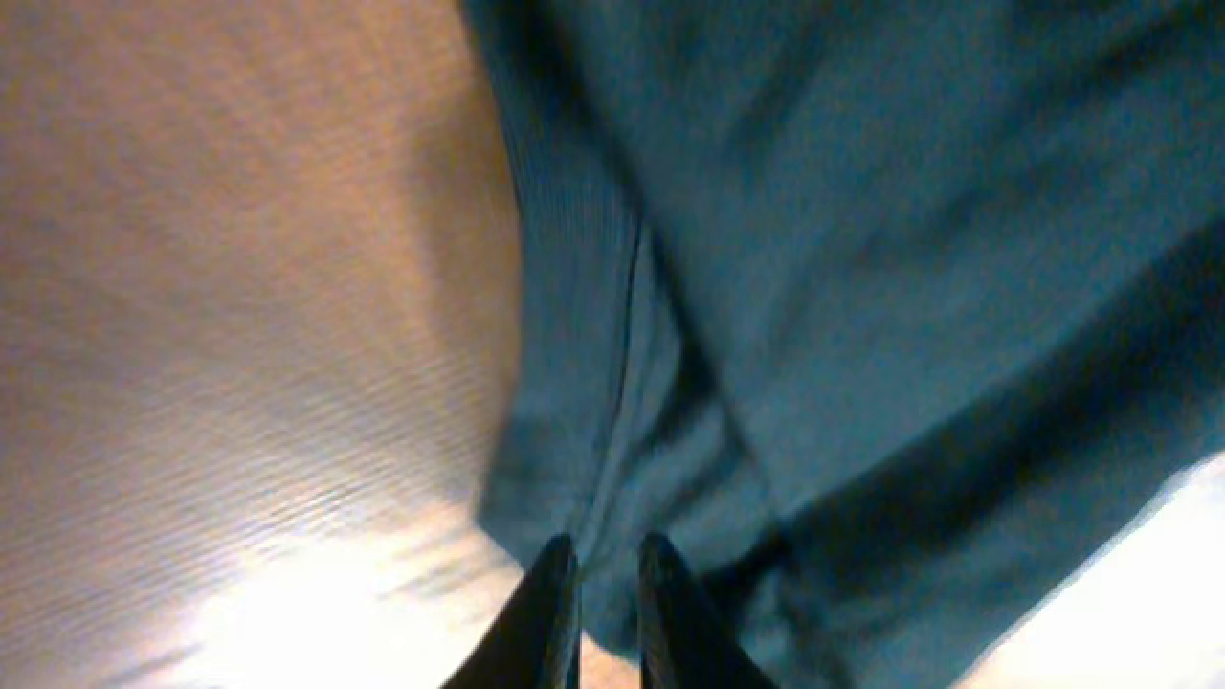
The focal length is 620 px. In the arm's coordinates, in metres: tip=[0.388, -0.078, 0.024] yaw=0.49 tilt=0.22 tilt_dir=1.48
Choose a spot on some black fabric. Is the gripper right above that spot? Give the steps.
Black fabric: pixel (873, 200)
Spot straight below the gripper: (590, 470)
Gap right in the image: about 0.054 m
Gap up in the image: about 0.054 m
Image right, in the arm's axes = (cos(yaw), sin(yaw)) = (cos(0.49), sin(0.49)) = (0.882, 0.471)
Image up, in the arm's axes = (-sin(yaw), cos(yaw)) = (-0.471, 0.882)
Move = gap right * image right + gap up * image up = 0.054 * (0.882, 0.471) + 0.054 * (-0.471, 0.882) = (0.022, 0.073) m
Goal = tip + move = (0.388, -0.078) + (0.022, 0.073) = (0.410, -0.005) m
Distance to move = sqrt(0.022^2 + 0.073^2) = 0.076 m
Lined up (within 0.02 m)? 0.076 >= 0.02, so no
